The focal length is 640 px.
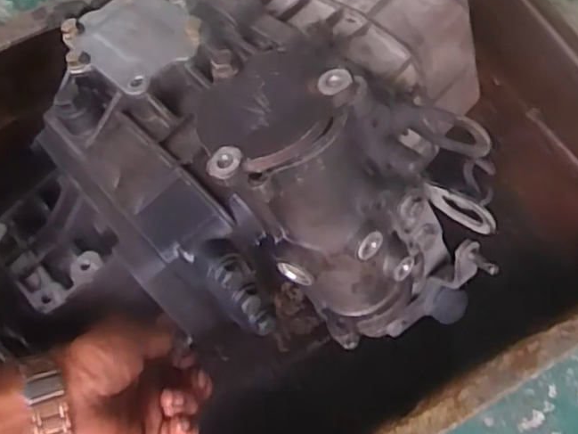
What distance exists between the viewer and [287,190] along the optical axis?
34.2 centimetres

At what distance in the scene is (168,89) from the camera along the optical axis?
43.2 centimetres

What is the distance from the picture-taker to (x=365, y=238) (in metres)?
0.395

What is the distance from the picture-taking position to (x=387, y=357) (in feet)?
1.745

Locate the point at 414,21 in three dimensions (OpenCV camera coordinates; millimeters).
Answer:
(82, -129, 414)

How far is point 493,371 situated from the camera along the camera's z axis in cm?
43.5

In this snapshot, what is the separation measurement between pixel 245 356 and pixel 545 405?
0.238 metres

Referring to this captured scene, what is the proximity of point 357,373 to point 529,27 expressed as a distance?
33.2 centimetres

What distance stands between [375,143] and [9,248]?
26.1 centimetres

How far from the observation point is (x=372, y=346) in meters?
0.537

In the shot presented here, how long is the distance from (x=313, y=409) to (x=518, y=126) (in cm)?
31.3

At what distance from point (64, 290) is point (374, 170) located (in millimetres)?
204

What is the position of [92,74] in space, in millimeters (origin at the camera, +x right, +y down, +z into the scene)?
(-142, -104, 453)

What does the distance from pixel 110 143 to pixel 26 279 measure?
10.4 centimetres

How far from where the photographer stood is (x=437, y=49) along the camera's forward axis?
41.4cm

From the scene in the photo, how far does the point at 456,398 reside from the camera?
0.430 metres

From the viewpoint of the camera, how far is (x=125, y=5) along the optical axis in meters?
0.477

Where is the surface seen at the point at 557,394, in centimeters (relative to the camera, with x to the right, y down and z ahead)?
(21.0, 13.6, 53.0)
